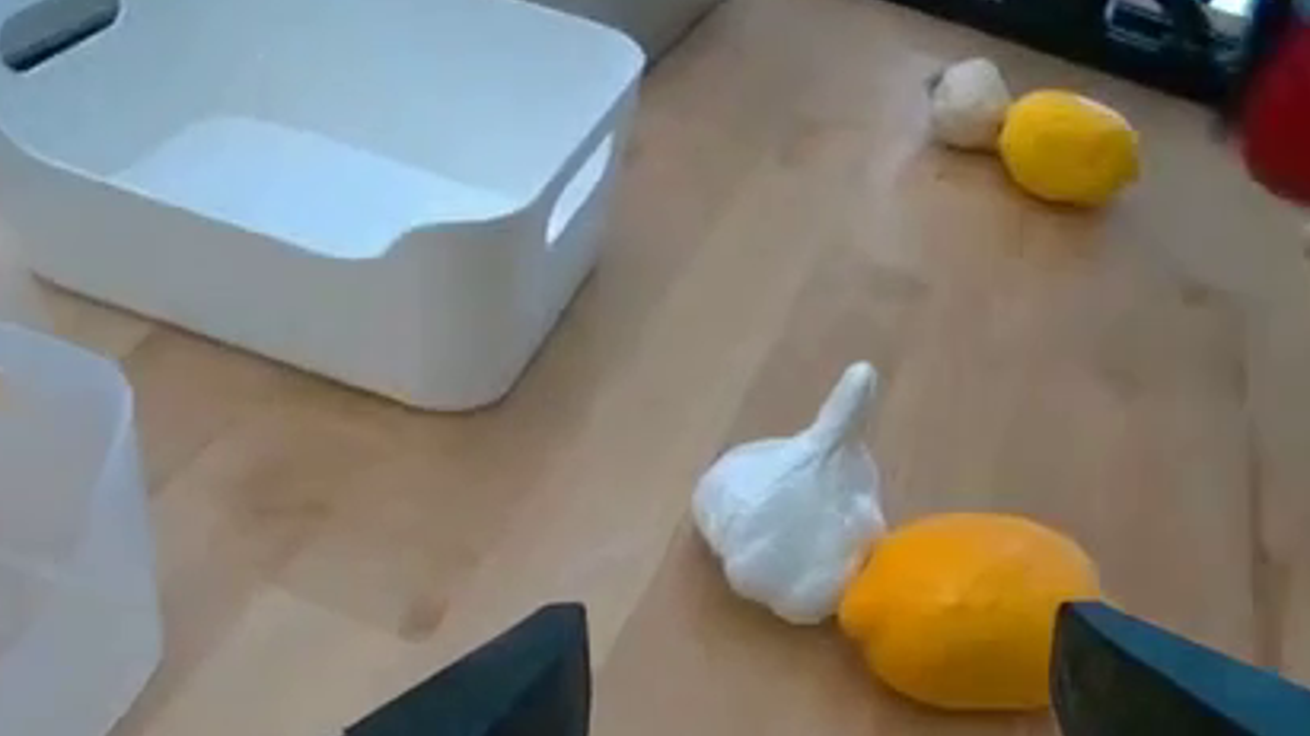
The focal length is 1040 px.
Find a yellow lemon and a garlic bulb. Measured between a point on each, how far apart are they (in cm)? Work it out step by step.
Yellow lemon: pixel (967, 575), depth ~ 27.0 cm
Garlic bulb: pixel (785, 505), depth ~ 28.8 cm
Gap in the image plane ~ 5.0 cm
Depth gap = 28.8 - 27.0 = 1.8 cm
Straight-line distance = sqrt(gap in the image plane**2 + depth gap**2) = sqrt(5.0**2 + 1.8**2) = 5.3 cm
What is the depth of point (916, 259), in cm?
44.9
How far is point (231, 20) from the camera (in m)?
0.399
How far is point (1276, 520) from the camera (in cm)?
37.6
